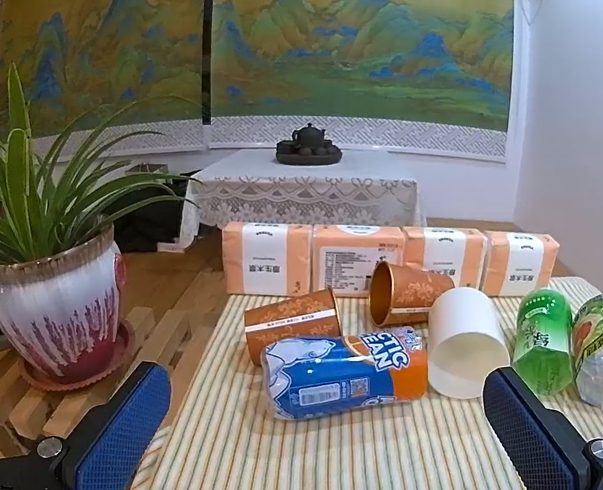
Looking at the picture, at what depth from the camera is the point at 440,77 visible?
1626 millimetres

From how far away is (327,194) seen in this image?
114.9 cm

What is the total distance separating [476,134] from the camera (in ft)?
5.606

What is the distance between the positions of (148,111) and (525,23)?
1988 millimetres

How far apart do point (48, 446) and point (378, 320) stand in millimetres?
391

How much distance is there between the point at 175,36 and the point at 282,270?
1675mm

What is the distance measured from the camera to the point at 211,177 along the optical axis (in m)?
1.180

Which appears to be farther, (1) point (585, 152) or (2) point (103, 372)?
(1) point (585, 152)

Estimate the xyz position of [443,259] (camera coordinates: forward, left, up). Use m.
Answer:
(0.467, -0.183, -0.018)

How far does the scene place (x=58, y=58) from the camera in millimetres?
1668

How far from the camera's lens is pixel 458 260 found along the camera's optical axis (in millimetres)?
467

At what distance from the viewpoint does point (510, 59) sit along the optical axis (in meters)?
1.542

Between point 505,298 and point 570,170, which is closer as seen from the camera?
point 505,298

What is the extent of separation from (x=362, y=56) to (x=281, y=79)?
399mm

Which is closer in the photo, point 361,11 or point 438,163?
point 361,11

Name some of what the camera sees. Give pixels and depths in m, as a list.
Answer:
- green plastic bottle [543, 337]: 0.294 m
- blue-and-orange plastic bottle [343, 376]: 0.271 m
- white paper cup [464, 347]: 0.289 m
- yellow-and-green striped tablecloth [343, 481]: 0.234 m

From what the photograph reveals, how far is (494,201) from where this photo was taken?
5.999 feet

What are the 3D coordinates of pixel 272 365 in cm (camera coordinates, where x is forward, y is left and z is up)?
(27.2, 2.2, -8.8)
